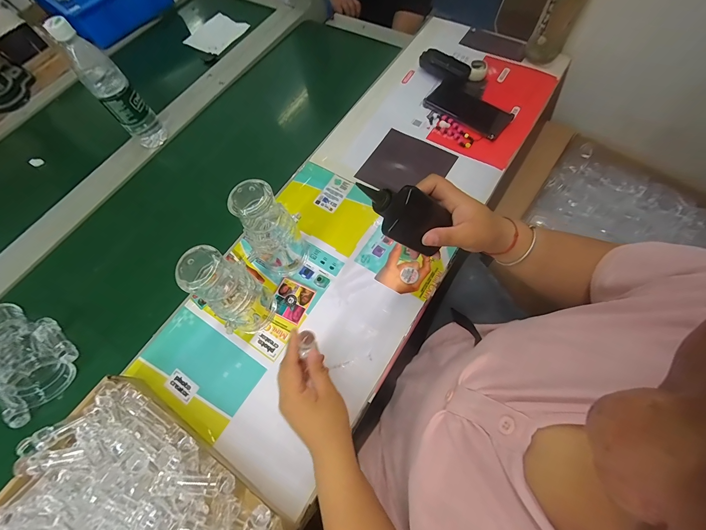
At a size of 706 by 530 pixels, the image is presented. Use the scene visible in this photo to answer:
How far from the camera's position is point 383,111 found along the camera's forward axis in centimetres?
62.4

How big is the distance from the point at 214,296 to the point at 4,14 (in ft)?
3.400

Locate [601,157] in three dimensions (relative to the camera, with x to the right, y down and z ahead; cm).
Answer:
(59.3, -25.7, 72.7)

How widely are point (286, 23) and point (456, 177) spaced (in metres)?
0.619

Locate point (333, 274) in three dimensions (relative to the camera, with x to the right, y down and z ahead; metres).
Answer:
(-0.033, 0.017, 0.506)

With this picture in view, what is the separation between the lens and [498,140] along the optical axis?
582 millimetres

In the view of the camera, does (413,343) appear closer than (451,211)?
No

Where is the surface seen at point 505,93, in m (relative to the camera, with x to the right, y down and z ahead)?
(0.320, -0.360, 0.639)

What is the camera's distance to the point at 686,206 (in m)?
0.677

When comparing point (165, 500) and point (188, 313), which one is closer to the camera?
point (165, 500)

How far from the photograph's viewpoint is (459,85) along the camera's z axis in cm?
63.2

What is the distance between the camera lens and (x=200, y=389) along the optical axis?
446mm

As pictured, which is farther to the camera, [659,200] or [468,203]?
[659,200]

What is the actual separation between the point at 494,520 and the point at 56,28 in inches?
32.12

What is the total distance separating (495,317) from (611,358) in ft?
1.049

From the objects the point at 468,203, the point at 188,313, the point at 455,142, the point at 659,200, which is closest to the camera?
the point at 468,203

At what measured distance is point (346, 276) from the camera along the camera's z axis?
502 mm

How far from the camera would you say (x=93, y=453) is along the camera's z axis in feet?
1.170

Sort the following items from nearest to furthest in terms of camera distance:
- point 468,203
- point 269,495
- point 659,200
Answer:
point 468,203 → point 269,495 → point 659,200

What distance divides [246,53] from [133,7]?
1.177ft

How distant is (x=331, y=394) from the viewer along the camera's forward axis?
34.0 cm

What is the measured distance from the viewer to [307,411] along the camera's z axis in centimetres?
32.7

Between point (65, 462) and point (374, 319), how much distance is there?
425 millimetres
